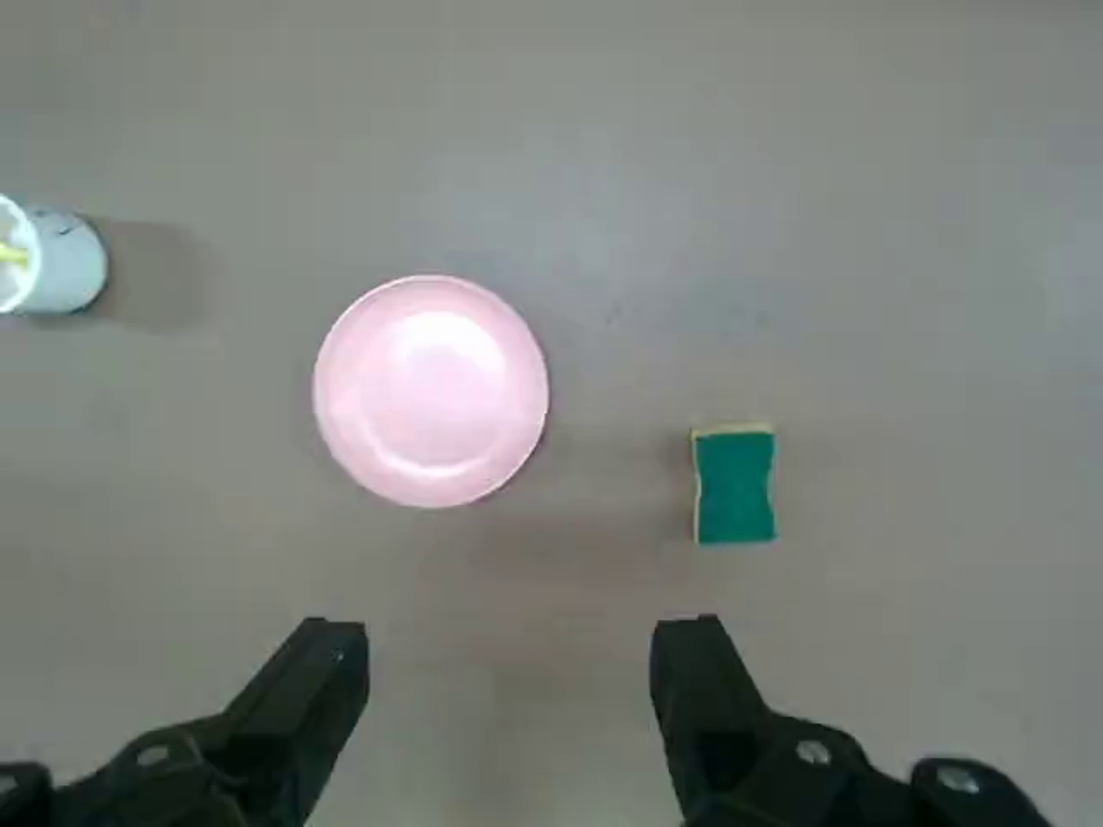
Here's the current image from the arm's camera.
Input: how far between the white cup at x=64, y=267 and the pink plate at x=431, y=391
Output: 31.4 centimetres
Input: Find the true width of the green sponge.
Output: 6.1 centimetres
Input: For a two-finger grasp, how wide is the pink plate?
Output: 19.8 centimetres
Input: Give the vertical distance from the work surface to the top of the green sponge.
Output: 2.3 centimetres
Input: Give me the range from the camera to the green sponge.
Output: 57.2 centimetres
